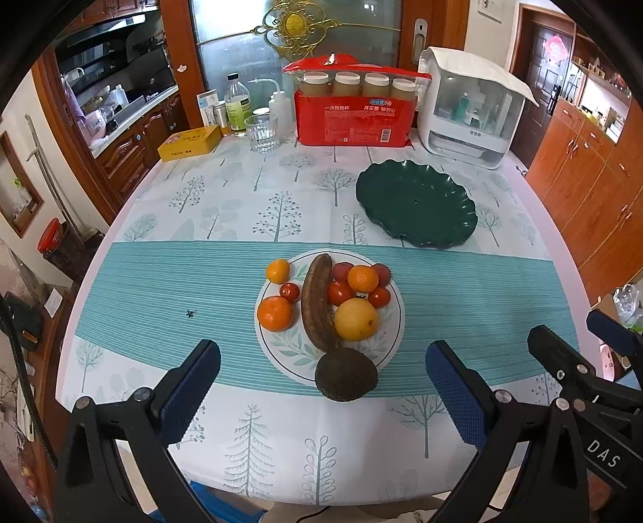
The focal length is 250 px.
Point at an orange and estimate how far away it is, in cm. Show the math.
Position in the image: (275, 309)
Edges: (256, 313), (292, 313)
Apparent span = 292 − 256 = 36 px
Real span ≈ 4.4 cm
Distance from the camera = focal length × real span ÷ apparent span = 250 × 4.4 ÷ 36 = 30.6 cm
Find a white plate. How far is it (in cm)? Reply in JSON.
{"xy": [289, 349], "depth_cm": 30.2}
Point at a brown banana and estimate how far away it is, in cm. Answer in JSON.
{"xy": [316, 307], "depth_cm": 29.7}
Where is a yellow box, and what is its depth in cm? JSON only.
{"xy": [195, 142], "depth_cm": 55.1}
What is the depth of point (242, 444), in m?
0.233
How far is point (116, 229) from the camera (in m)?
0.439
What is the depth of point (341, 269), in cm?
33.3
